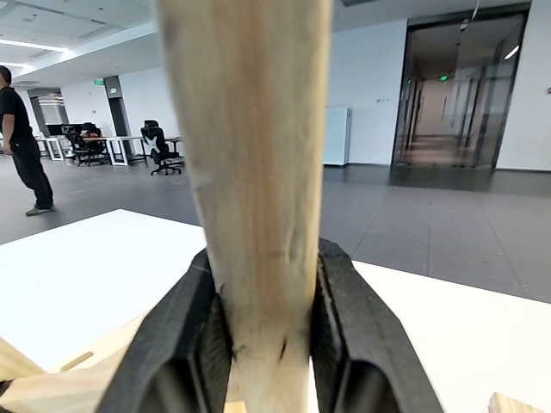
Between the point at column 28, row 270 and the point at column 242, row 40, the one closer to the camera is the point at column 242, row 40.
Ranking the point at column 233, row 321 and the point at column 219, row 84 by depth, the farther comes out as the point at column 233, row 321.
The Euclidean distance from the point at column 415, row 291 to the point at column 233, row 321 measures 383 mm.
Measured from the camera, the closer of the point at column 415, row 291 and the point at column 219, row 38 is the point at column 219, row 38.
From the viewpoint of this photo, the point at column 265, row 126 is 47 mm away.
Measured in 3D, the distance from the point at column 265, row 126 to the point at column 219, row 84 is 10 mm.
